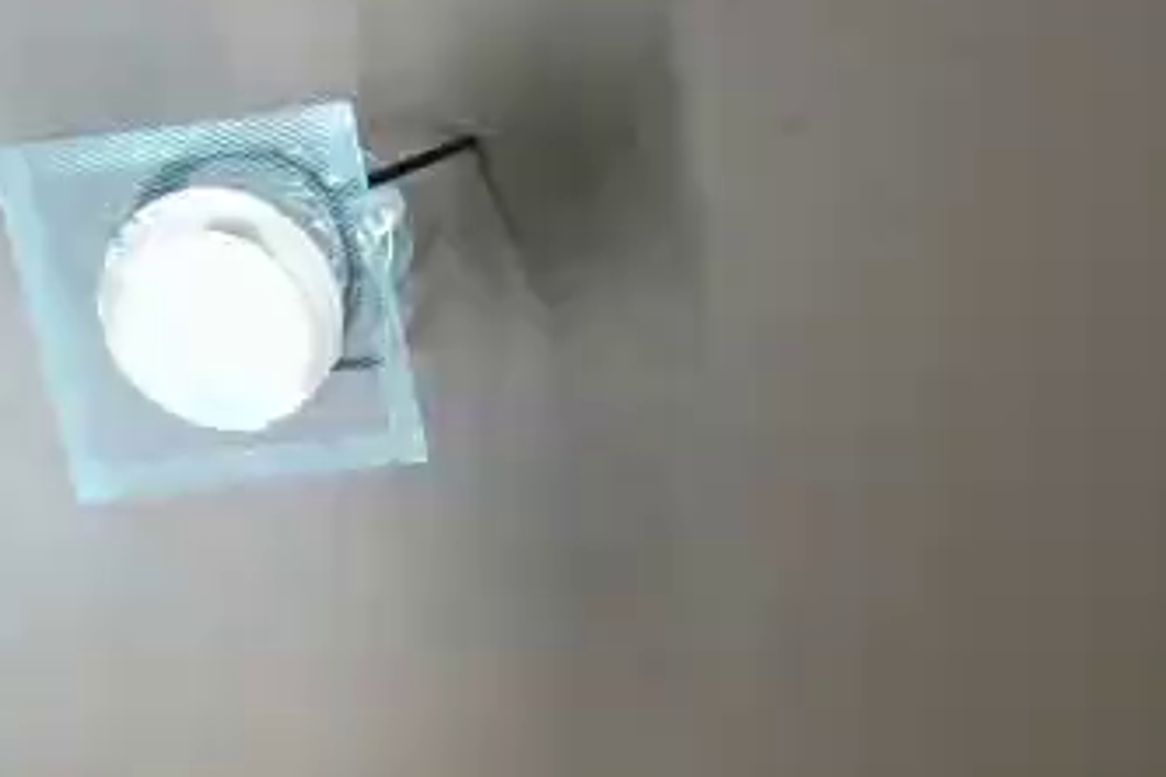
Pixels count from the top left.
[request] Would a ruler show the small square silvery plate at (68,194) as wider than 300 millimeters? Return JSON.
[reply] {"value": false}
